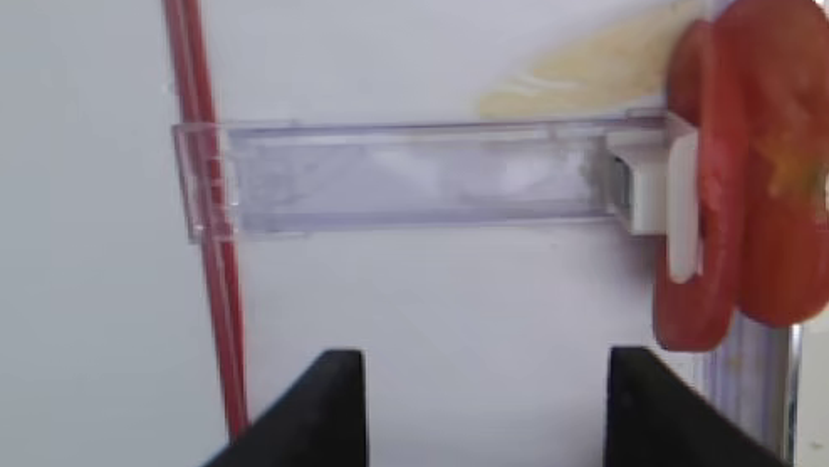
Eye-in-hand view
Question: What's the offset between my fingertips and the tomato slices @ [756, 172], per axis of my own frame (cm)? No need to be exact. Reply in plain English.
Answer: Move the gripper 7cm right, 0cm up and 11cm forward.

